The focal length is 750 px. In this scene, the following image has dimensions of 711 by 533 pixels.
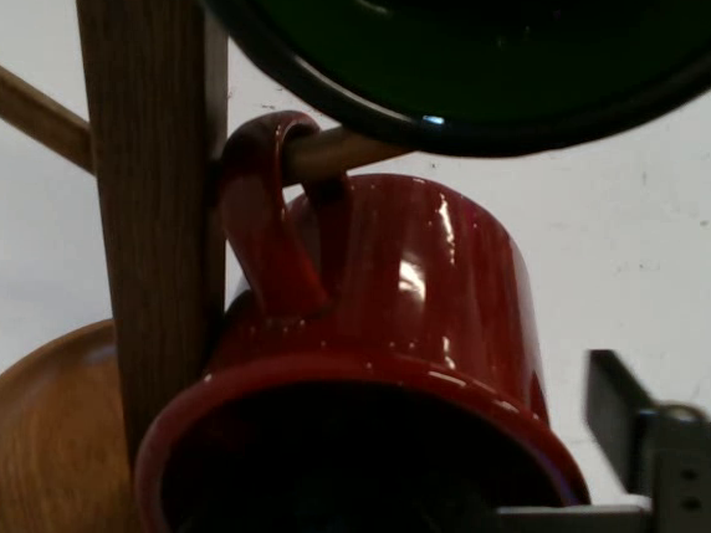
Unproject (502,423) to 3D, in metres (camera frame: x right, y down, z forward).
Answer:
(0.029, 0.031, 0.147)

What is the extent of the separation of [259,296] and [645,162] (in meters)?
0.38

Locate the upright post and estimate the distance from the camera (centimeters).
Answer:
[152, 210], 16.3 centimeters

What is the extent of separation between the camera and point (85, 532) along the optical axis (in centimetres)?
24.2

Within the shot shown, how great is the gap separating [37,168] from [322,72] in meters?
0.34

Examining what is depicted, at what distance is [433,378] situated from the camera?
0.15m

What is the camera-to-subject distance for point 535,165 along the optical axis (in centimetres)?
45.9

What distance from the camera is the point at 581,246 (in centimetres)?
40.1

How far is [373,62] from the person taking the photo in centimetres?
11.0

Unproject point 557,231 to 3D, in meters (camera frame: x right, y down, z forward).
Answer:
(0.110, -0.019, 0.409)

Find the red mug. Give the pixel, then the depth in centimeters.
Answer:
(387, 373), 14.6 centimeters

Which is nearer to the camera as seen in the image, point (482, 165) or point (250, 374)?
point (250, 374)

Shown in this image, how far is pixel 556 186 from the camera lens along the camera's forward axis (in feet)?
1.45

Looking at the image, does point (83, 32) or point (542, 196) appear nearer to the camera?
point (83, 32)

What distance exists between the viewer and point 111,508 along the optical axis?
24.9cm

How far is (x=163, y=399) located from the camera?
0.656ft

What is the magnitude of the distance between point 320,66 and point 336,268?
7.3cm

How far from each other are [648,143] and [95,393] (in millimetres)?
379
